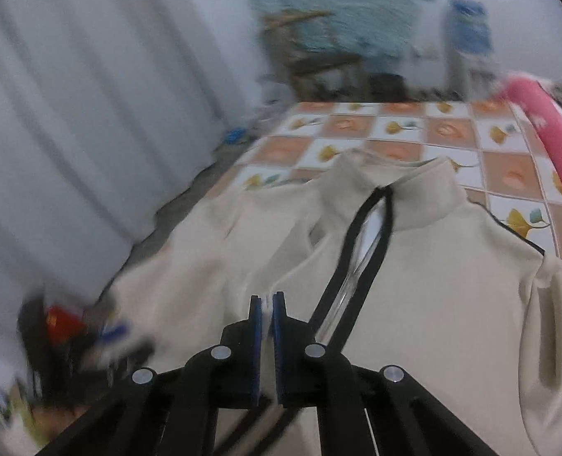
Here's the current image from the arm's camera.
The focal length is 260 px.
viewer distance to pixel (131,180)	4.0 feet
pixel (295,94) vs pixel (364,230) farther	pixel (295,94)
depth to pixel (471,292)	0.6 feet
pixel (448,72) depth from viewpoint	4.2 feet
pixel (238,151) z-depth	5.3 feet
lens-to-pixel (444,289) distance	0.6 feet
